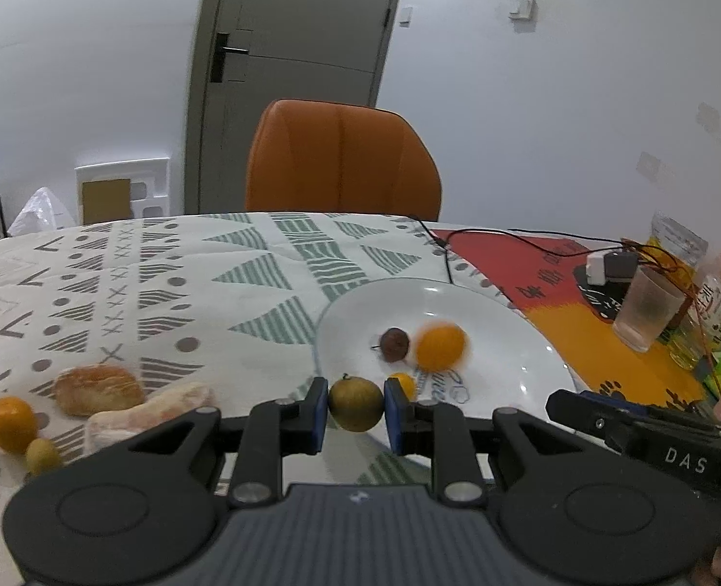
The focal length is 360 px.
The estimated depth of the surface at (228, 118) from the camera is 1380 millimeters.
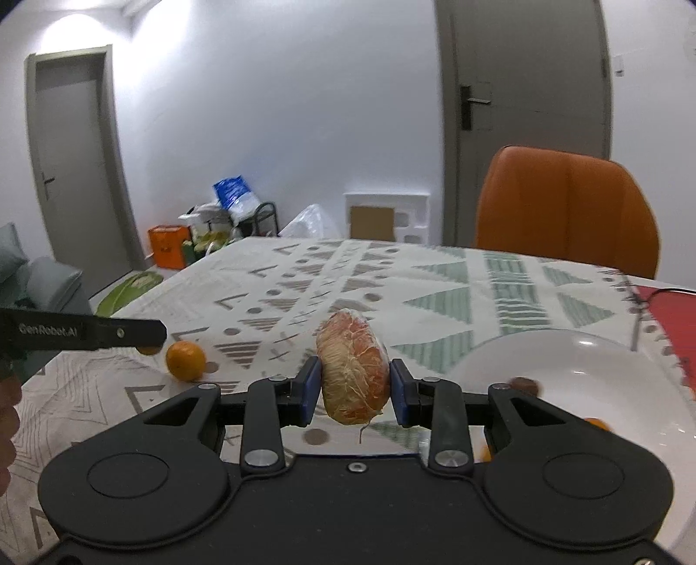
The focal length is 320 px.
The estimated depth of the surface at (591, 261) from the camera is 608 millimeters.
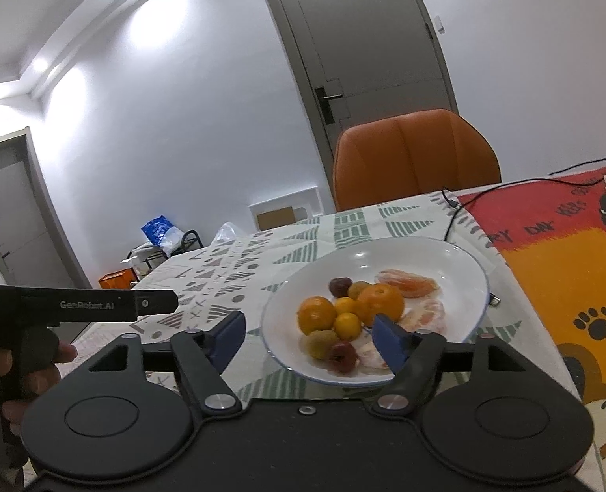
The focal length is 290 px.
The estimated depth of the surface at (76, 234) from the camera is 2218 millimeters.
